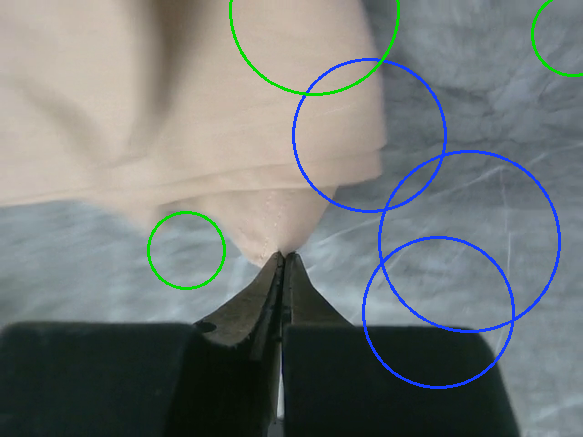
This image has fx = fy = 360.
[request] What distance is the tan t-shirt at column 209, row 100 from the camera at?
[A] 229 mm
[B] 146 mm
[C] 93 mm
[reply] B
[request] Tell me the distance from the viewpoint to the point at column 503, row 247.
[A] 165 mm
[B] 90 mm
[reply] A
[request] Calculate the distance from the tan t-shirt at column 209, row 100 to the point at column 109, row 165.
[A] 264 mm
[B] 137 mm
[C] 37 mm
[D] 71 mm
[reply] D
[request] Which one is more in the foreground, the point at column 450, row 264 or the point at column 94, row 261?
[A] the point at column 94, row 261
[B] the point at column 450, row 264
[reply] B
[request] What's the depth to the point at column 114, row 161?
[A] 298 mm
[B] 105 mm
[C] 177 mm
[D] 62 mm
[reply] C
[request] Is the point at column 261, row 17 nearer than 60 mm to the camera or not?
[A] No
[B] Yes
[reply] A
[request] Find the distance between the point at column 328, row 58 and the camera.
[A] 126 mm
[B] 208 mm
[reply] A
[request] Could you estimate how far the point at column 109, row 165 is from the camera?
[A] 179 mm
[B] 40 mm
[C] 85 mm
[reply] A
